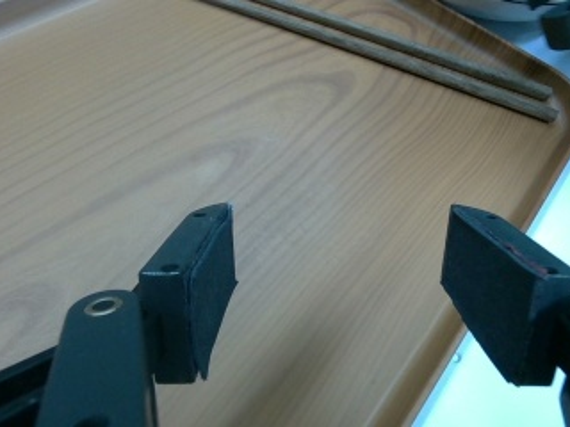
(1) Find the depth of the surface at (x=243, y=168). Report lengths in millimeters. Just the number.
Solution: 179
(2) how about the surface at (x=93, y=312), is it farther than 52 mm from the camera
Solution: yes
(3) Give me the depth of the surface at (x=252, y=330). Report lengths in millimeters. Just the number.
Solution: 144
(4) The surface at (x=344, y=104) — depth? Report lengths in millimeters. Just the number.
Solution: 206
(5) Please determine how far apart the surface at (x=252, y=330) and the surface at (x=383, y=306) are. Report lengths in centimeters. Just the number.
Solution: 5.3
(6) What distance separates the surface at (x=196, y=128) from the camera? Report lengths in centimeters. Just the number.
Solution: 18.7
